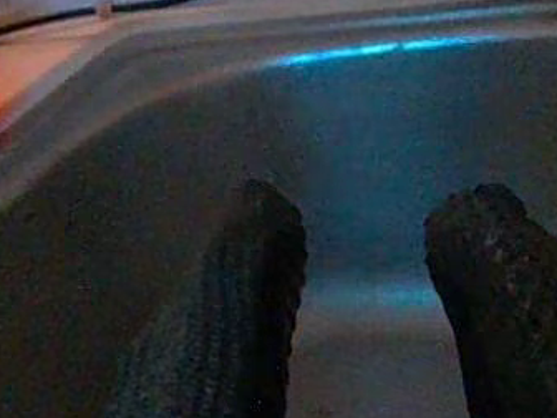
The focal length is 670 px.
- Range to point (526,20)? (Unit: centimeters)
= 30
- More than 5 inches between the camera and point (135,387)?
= no
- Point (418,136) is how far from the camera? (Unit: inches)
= 13
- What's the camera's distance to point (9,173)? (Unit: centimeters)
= 29
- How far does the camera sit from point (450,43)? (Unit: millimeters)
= 307
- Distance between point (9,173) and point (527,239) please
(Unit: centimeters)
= 25
